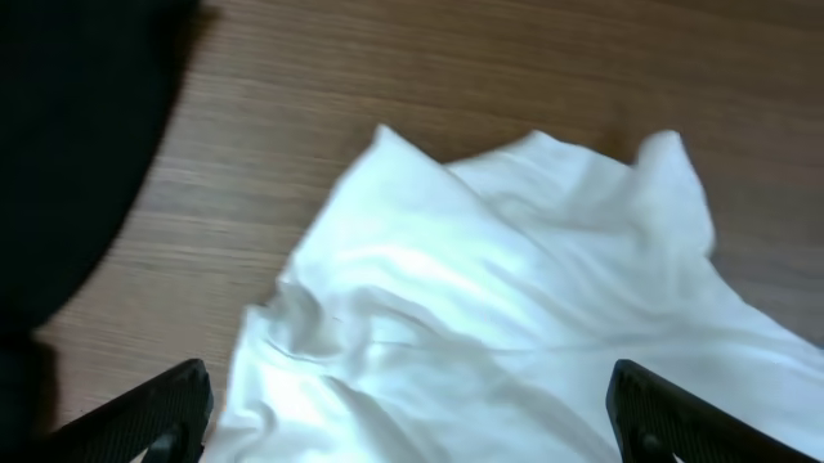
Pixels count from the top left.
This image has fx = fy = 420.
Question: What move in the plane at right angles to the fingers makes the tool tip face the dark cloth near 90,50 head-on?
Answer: left: 146 mm / up: 64 mm

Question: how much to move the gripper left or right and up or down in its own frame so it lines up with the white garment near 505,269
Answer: right: 46 mm / down: 34 mm

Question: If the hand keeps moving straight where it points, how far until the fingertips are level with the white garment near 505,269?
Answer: approximately 105 mm

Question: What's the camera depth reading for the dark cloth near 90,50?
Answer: approximately 188 mm

